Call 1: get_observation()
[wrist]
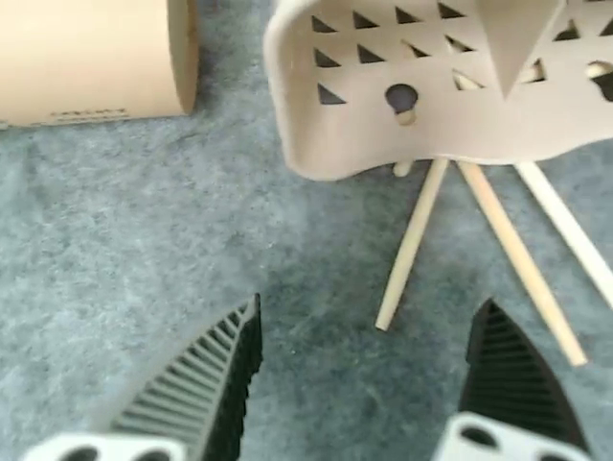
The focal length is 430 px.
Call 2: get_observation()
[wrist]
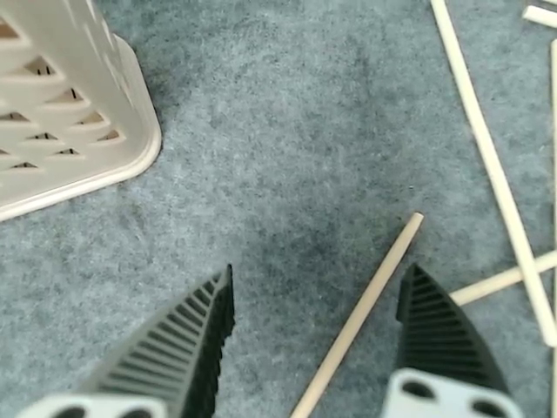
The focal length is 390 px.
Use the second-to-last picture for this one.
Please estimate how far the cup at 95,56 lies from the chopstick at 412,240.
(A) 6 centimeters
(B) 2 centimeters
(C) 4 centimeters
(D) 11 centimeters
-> D
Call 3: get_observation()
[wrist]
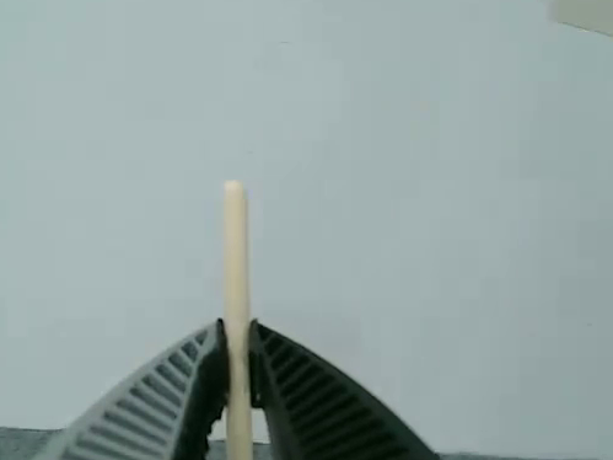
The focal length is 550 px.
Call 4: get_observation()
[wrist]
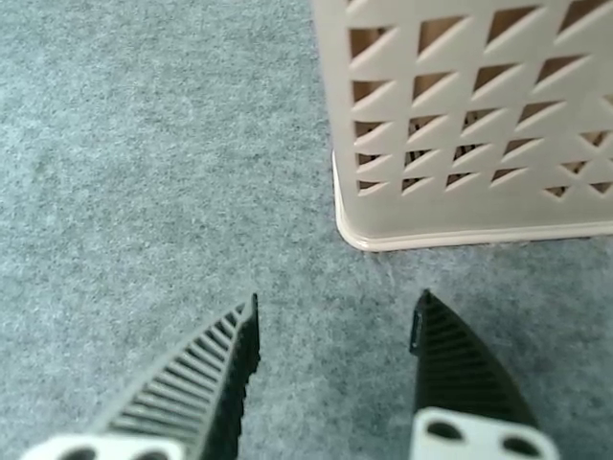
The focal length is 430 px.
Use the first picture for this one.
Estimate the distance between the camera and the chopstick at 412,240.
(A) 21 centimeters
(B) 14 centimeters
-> B
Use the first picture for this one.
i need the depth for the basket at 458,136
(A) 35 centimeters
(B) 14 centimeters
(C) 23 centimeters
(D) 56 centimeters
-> B
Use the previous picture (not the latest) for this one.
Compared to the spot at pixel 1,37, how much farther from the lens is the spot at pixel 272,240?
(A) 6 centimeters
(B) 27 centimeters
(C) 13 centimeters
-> A
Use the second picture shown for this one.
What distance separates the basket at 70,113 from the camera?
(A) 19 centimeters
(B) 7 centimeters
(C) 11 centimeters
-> C
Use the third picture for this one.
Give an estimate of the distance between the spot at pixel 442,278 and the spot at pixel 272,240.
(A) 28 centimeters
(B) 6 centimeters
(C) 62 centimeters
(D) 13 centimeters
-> D
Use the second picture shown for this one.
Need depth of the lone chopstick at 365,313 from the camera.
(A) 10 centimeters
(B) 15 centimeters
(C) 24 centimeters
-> B
